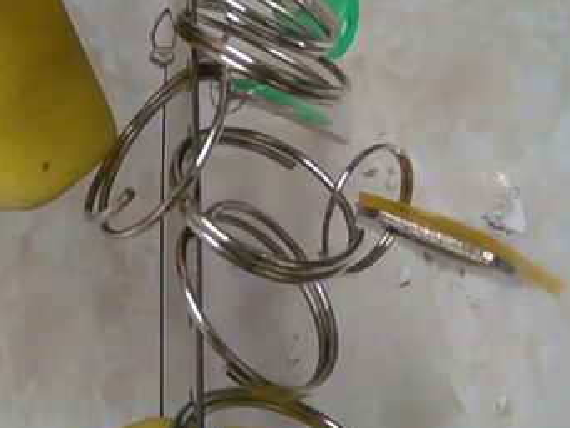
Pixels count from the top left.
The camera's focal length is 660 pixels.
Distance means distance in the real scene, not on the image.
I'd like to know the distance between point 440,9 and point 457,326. 5 in.
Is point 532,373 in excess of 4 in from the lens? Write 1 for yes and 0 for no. 1
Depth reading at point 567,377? 9 in.
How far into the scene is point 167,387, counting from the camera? 12 in.
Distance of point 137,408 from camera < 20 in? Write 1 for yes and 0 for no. 1
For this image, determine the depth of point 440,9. 11 in.
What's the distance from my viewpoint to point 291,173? 11 in.
